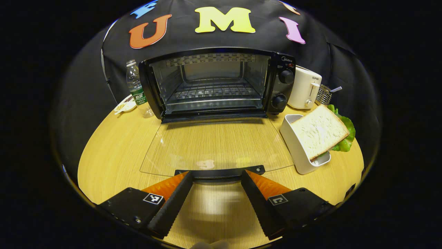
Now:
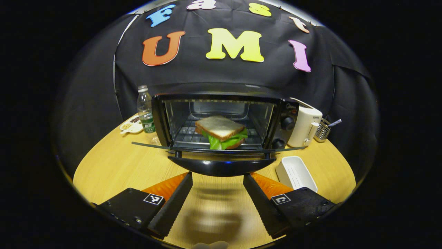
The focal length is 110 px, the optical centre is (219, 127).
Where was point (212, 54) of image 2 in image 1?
[201, 29]
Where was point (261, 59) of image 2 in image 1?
[253, 30]
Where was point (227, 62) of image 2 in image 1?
[217, 34]
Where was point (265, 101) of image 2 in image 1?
[258, 53]
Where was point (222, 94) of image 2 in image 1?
[212, 47]
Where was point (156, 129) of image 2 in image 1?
[147, 98]
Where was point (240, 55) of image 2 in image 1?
[230, 27]
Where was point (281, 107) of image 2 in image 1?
[276, 60]
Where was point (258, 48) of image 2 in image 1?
[249, 21]
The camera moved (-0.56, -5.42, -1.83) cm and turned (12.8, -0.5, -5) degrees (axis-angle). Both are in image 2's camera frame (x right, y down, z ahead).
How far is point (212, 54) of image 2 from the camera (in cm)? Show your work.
Match in image 1: (201, 29)
Lens distortion: too large to triangulate
Depth by eye ≈ 49.1 cm
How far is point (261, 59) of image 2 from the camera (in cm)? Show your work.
Match in image 1: (253, 30)
Lens distortion: too large to triangulate
Depth by eye ≈ 49.9 cm
